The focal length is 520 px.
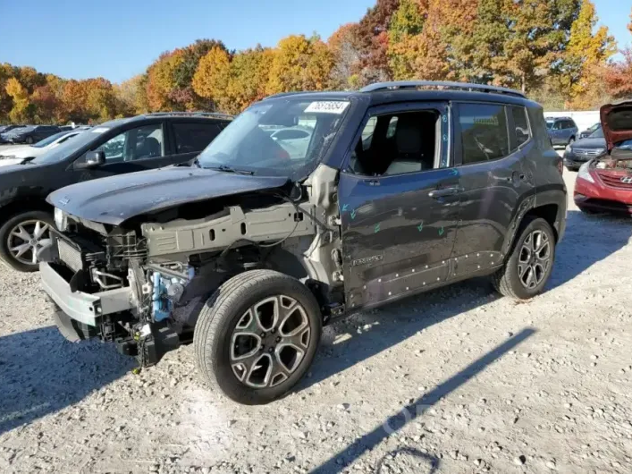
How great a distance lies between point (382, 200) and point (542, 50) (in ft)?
145

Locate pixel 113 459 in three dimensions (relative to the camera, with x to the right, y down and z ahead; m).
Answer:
(-1.12, 1.23, 2.87)

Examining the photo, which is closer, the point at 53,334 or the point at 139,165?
the point at 53,334

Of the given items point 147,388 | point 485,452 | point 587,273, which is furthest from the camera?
point 587,273

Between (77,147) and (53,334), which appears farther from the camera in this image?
(77,147)

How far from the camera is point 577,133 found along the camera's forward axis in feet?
79.3

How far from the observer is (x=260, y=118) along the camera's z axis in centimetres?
441

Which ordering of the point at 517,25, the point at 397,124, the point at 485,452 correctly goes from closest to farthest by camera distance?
the point at 485,452 < the point at 397,124 < the point at 517,25

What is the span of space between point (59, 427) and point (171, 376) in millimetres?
802

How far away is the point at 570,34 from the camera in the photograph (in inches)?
1671

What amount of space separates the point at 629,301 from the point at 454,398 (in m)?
2.74

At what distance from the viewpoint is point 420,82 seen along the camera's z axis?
4.33m

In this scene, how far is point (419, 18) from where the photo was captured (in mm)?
53762

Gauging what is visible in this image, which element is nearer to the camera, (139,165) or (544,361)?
(544,361)

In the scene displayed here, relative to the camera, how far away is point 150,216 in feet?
10.2

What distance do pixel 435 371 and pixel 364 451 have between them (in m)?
1.09

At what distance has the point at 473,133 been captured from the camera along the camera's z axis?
4.43 meters

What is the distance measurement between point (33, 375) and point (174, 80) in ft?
246

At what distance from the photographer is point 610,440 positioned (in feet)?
9.66

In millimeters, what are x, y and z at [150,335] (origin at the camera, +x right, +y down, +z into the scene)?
(-978, 584, 3064)

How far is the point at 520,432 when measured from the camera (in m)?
3.04

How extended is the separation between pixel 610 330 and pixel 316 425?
9.33ft

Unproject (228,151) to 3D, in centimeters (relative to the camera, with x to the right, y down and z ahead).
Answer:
(-72, -70, 428)
